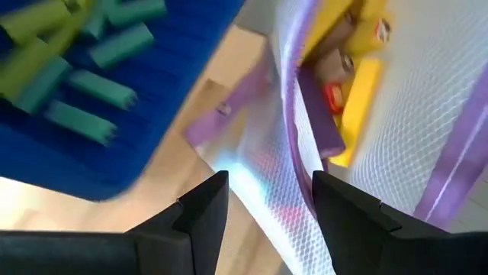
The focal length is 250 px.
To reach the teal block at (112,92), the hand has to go left.
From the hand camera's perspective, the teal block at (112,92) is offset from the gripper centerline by 9 millimetres up.
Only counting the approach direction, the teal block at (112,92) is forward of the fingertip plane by 187 millimetres.
